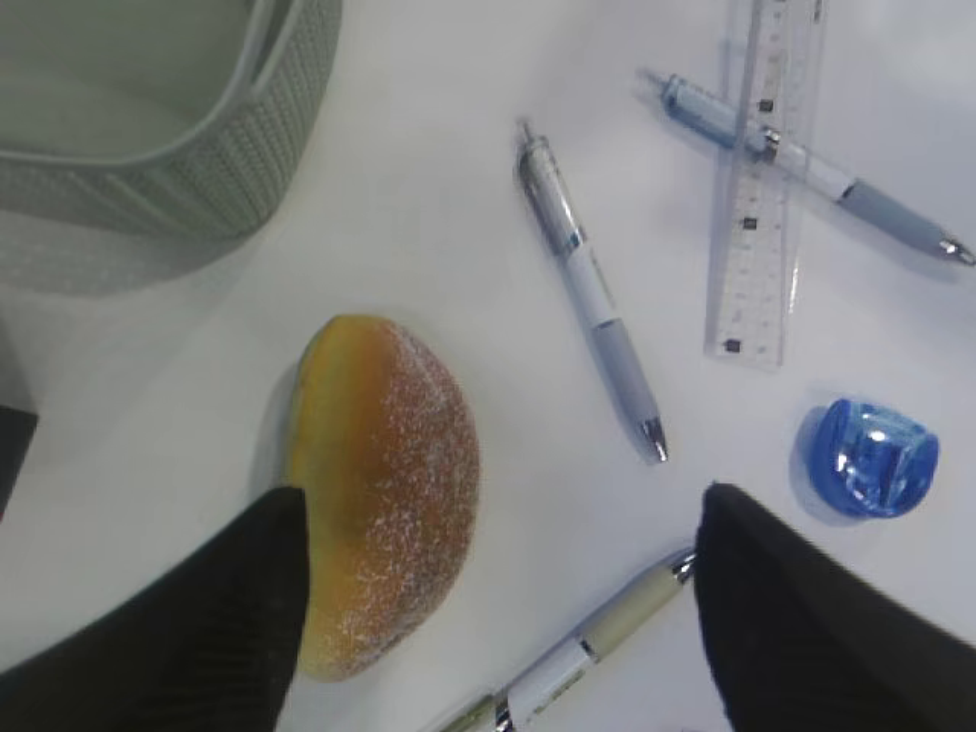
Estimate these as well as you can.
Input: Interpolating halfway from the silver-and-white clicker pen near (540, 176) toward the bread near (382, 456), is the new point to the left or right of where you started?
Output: left
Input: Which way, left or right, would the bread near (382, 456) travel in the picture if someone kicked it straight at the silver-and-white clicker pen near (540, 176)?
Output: right
